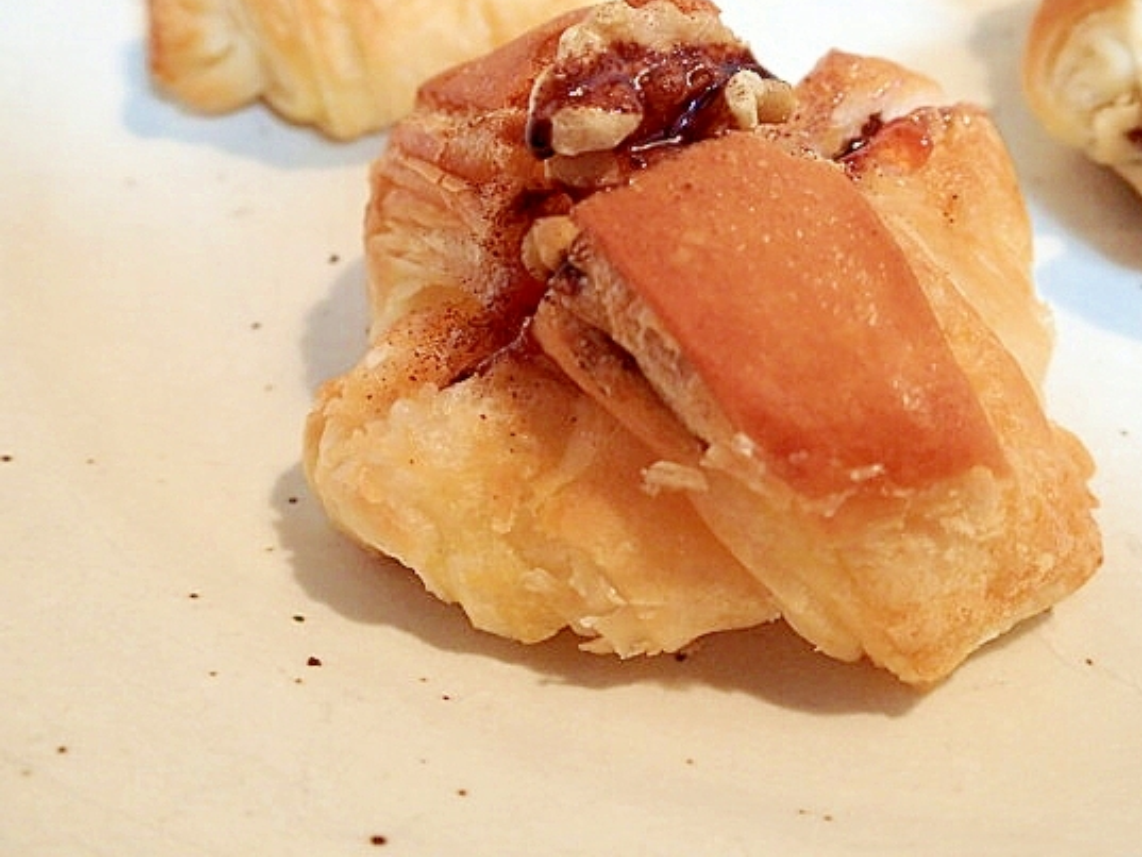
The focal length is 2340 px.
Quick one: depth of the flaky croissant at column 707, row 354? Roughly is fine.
20 centimeters

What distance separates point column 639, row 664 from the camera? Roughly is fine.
22 centimeters

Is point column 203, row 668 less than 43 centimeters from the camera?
Yes

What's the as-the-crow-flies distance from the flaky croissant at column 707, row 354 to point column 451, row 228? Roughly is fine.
4 centimeters

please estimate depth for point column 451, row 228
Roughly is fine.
24 centimeters

